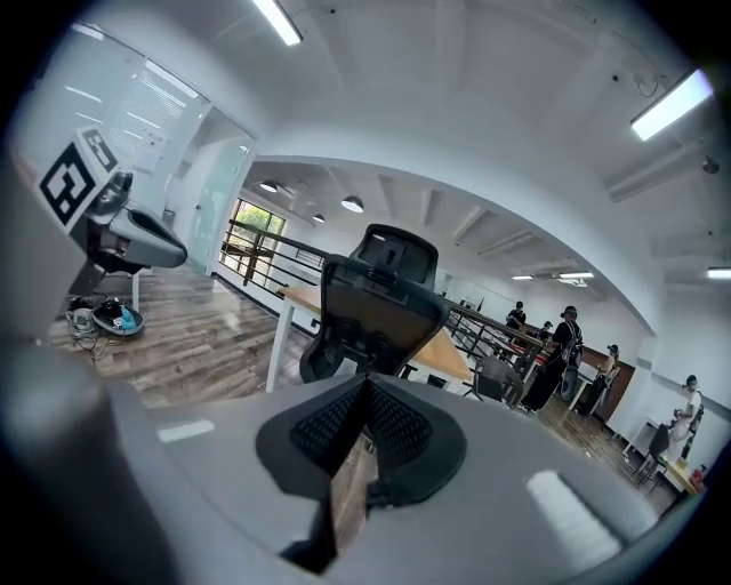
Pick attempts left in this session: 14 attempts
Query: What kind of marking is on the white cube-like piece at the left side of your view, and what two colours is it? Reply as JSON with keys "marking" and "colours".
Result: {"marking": "square fiducial-style pattern", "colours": ["black", "white"]}
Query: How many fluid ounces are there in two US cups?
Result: Two US cups hold 16 US fluid ounces.
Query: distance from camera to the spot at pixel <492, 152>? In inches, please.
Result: Around 53.5 inches.
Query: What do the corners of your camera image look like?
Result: Dark, with heavy vignetting
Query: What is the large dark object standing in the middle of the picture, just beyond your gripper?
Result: It is a black office chair with a mesh back.
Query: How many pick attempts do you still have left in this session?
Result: 14 attempts
